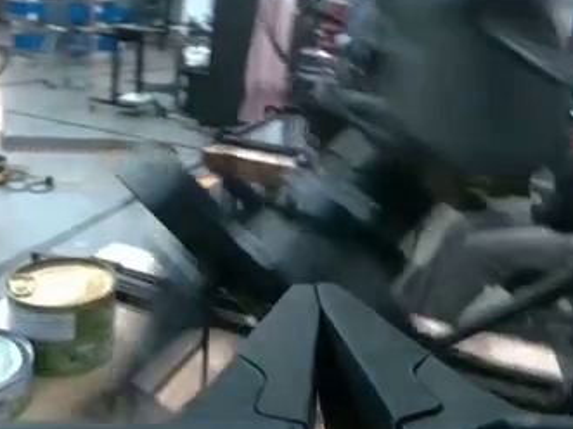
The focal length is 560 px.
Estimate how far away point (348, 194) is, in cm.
23.5
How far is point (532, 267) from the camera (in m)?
1.96
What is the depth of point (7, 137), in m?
4.37
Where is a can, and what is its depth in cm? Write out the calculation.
Position in the image: (59, 288)
Endpoints: (11, 316), (113, 316)
Span in pixels = 113 - 11 = 102 px
True span ≈ 7.5 cm
Depth = focal length × true span / span in pixels = 560 × 7.5 / 102 = 41.2 cm
